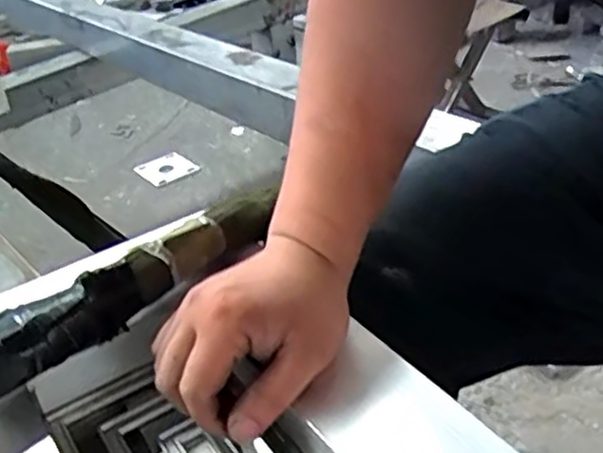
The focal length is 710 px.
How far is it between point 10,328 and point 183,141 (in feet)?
5.198

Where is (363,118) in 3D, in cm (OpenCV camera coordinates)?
(3.5, -6.3, 42.3)

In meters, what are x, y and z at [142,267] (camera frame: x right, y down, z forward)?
(-0.101, 0.026, 0.444)

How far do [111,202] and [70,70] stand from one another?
0.358 meters

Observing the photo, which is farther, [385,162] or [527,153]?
[527,153]

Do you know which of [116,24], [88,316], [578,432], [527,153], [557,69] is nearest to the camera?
[88,316]

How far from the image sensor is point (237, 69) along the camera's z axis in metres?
1.077

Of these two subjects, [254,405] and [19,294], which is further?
[19,294]

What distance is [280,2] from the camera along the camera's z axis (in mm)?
1841

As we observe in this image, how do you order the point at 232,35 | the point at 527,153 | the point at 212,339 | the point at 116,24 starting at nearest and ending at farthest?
1. the point at 212,339
2. the point at 527,153
3. the point at 116,24
4. the point at 232,35

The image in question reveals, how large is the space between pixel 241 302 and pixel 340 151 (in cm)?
11.1

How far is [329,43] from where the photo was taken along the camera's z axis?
1.415ft

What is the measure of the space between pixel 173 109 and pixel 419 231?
1825 mm

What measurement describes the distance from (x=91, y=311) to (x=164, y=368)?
68 mm

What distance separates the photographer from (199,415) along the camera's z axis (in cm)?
36.8

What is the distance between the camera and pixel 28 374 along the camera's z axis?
39.4 cm

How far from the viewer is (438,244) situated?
48.0 cm

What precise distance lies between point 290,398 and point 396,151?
0.529ft

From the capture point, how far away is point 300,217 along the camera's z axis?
1.386 ft

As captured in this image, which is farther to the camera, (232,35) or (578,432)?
(232,35)

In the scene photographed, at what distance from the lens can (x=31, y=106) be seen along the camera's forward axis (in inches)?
55.38

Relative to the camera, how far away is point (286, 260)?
15.83 inches

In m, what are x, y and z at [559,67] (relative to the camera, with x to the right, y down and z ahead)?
(0.718, -0.444, 2.095)
